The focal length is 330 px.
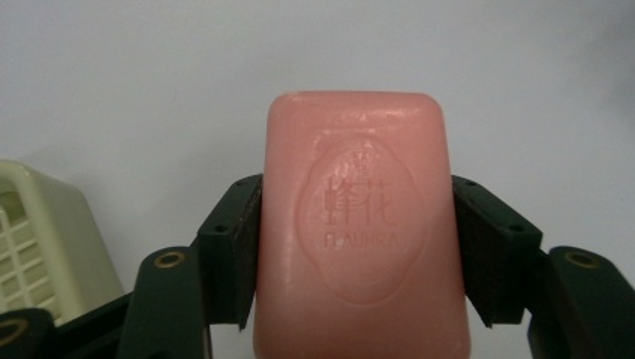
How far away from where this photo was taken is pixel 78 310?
116 millimetres

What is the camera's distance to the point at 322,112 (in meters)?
0.081

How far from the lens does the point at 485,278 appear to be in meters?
0.073

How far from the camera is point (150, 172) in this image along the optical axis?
17.2cm

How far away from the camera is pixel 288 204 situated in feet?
0.252

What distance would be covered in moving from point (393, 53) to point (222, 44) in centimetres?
10.9

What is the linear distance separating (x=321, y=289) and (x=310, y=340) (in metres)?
0.011

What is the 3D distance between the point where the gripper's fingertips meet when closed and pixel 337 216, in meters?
0.039

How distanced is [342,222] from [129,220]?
5.24 inches

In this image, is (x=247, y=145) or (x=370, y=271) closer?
(x=370, y=271)

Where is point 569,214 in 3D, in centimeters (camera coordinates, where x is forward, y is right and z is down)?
(16.7, 13.0, 1.8)

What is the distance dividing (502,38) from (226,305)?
236 millimetres

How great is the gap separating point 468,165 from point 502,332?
83mm

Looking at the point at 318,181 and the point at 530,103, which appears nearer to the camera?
the point at 318,181

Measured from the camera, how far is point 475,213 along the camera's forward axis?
0.076 metres

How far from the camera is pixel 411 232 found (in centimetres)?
7.5

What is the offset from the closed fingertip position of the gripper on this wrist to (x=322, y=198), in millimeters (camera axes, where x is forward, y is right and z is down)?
(-37, -8, -3)

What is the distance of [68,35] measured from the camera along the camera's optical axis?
209mm

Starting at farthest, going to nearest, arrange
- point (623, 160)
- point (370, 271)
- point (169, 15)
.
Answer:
1. point (169, 15)
2. point (623, 160)
3. point (370, 271)

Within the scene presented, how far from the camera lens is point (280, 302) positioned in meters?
0.072

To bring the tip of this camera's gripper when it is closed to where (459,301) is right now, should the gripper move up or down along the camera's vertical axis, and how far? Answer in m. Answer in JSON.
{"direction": "down", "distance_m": 0.020}

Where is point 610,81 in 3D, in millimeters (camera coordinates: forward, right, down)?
(201, 182, -61)

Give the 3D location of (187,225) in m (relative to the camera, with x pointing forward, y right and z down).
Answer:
(0.162, -0.065, 0.023)

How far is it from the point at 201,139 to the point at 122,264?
7.4 cm

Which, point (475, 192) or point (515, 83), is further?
point (515, 83)

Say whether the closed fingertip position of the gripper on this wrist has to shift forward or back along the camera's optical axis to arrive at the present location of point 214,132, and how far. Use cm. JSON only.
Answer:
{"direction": "forward", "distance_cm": 6.9}

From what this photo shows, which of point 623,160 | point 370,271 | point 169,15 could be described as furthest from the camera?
point 169,15
